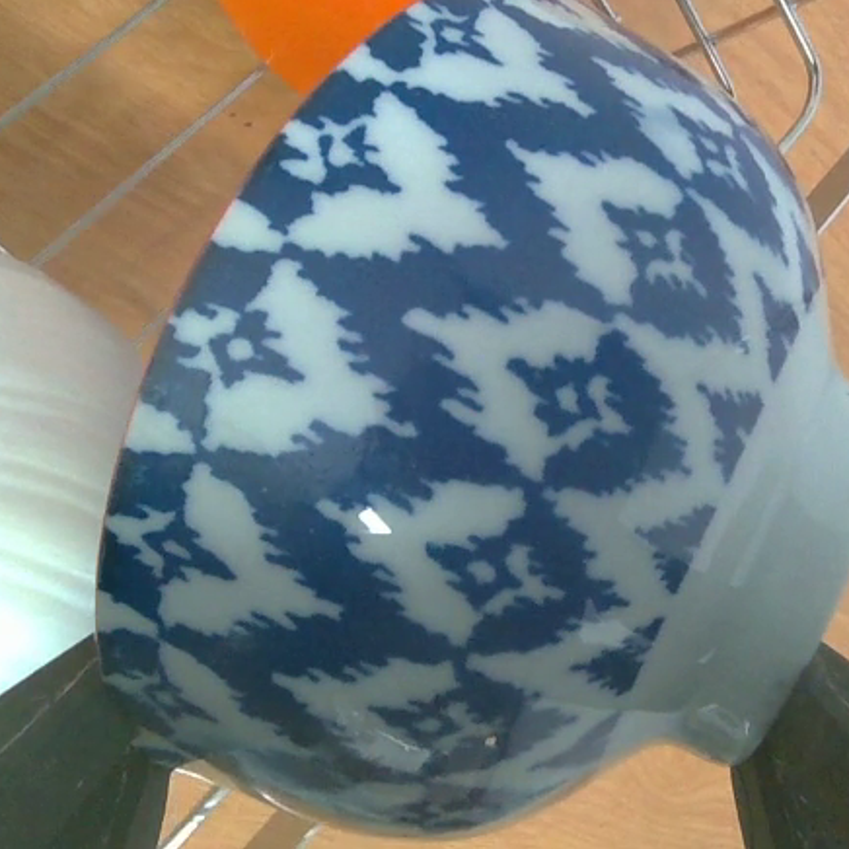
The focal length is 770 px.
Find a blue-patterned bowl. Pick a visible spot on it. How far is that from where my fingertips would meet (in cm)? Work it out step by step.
Where the fingertips would meet: at (453, 651), depth ~ 9.5 cm
Blue-patterned bowl: at (503, 474), depth ~ 6.0 cm
Ahead = object depth - fingertip depth = 6.0 - 9.5 = -3.5 cm
Right of the fingertips ~ 0.4 cm
Down from the fingertips ~ -2.6 cm
Total distance = sqrt(ahead**2 + right**2 + down**2) = sqrt((-3.5)**2 + 0.4**2 + (-2.6)**2) = 4.4 cm
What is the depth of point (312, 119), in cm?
6.4
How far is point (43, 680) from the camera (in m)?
0.072
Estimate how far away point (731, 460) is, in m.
0.067
